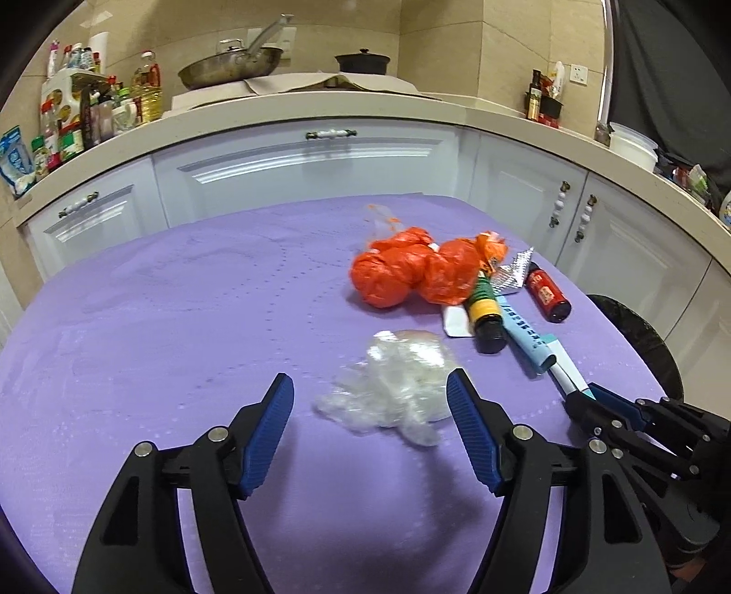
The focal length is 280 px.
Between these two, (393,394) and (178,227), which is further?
(178,227)

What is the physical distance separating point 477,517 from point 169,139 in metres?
0.662

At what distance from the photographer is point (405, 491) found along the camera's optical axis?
11.3cm

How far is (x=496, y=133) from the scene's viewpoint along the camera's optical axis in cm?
58.2

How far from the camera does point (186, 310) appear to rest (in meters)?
0.198

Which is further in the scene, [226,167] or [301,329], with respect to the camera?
[226,167]

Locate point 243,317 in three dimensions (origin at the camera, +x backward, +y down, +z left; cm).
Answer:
(-19.7, 0.7, 9.6)

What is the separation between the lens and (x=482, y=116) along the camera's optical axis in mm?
579

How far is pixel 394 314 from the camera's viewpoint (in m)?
0.207

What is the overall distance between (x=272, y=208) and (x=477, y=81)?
818 mm

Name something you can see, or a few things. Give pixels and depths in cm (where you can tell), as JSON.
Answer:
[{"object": "crumpled clear plastic wrap", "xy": [393, 384]}, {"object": "table", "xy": [160, 297], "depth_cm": 20.9}]

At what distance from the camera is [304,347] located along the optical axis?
0.589 feet

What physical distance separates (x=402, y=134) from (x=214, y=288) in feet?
2.003

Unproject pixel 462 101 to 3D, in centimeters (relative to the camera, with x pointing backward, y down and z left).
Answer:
(-71.7, -69.5, -31.0)

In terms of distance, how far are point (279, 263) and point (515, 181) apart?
0.642m

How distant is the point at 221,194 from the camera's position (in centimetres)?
50.5

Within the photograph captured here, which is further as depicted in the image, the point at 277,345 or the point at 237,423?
the point at 277,345

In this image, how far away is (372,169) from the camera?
0.640m
